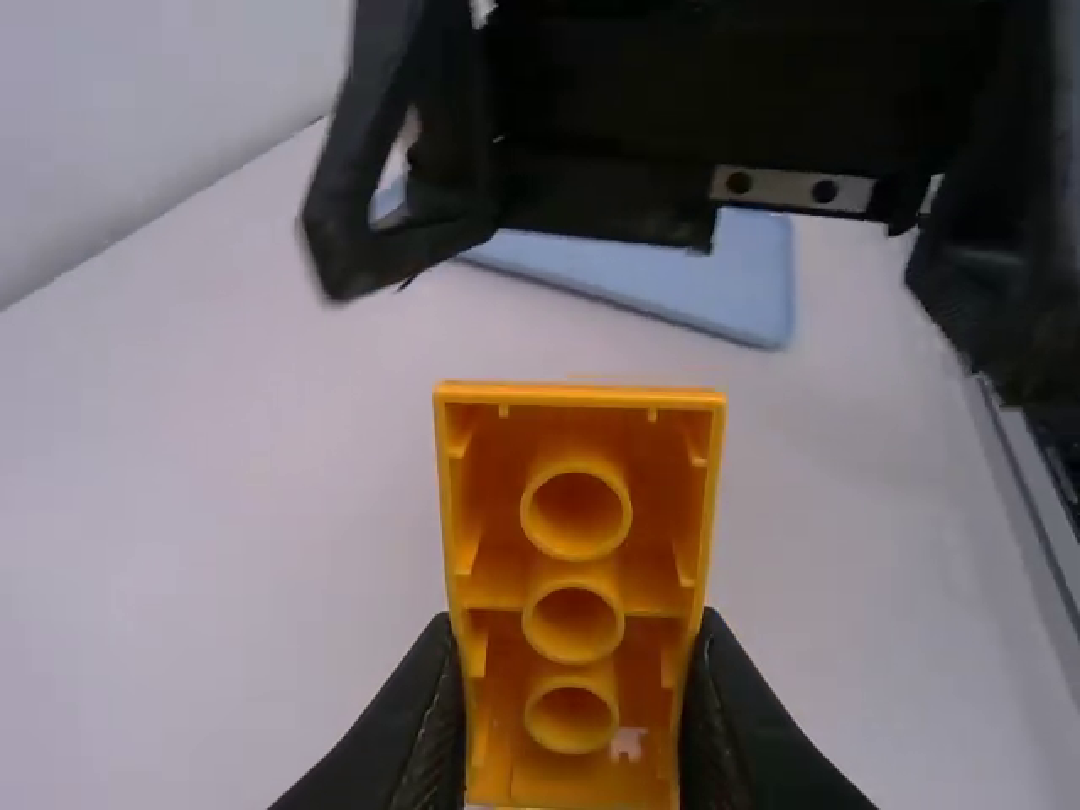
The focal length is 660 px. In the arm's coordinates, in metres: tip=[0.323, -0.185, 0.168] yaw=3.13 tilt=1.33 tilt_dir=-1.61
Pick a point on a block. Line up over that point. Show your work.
Block: pixel (577, 581)
Spot straight below the gripper: (557, 650)
Offset right in the image: about 0.001 m
Offset up in the image: about -0.002 m
Image right, in the arm's axes = (cos(yaw), sin(yaw)) = (cos(3.13), sin(3.13)) = (-1.000, 0.012)
Image up, in the arm's axes = (-sin(yaw), cos(yaw)) = (-0.012, -1.000)
Move = offset right * image right + offset up * image up = 0.001 * (-1.000, 0.012) + (-0.002) * (-0.012, -1.000) = (-0.001, 0.002) m
New position = tip + move = (0.323, -0.185) + (-0.001, 0.002) = (0.322, -0.183) m
Distance to move = sqrt((-0.001)^2 + 0.002^2) = 0.002 m
Lined up to begin with (within 0.02 m)? 0.002 < 0.02, so yes
